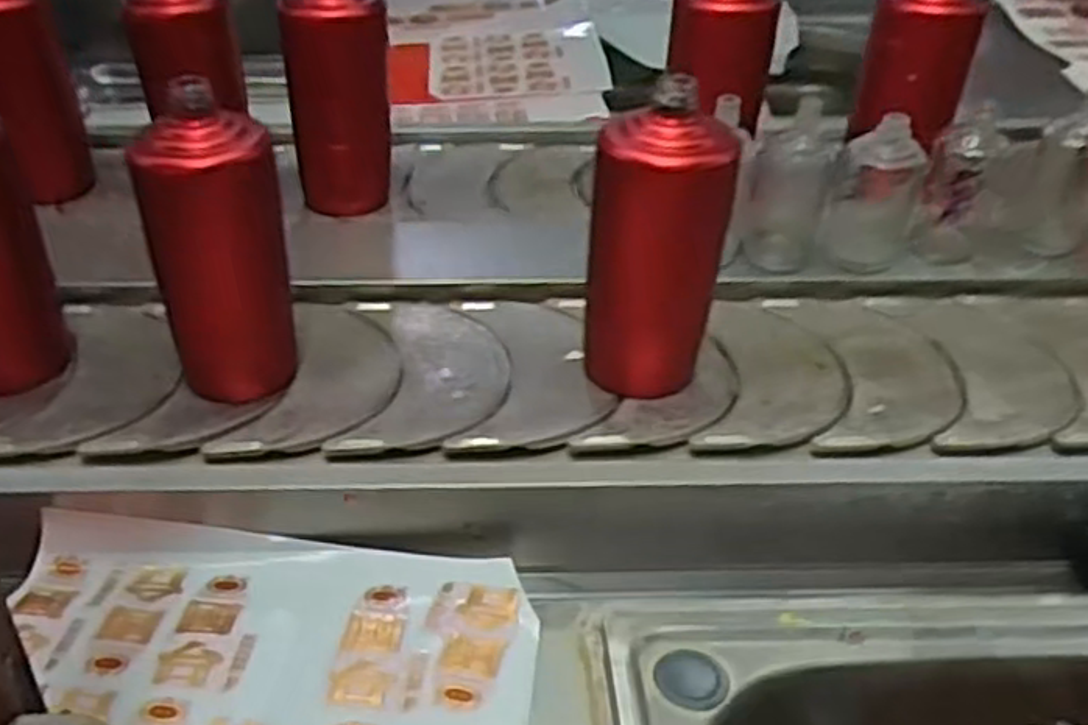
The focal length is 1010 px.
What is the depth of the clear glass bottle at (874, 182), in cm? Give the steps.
Edges: (900, 113), (853, 272)
Physical span ~ 12.5 cm
Span in pixels = sqrt((900 - 853)**2 + (272 - 113)**2) = 166 px
Depth = focal length * physical span / span in pixels = 1010 * 12.5 / 166 = 76.1 cm
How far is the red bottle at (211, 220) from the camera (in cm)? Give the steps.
Edges: (178, 77), (255, 402)
Physical span ~ 20.6 cm
Span in pixels = sqrt((255 - 178)**2 + (402 - 77)**2) = 334 px
Depth = focal length * physical span / span in pixels = 1010 * 20.6 / 334 = 62.3 cm
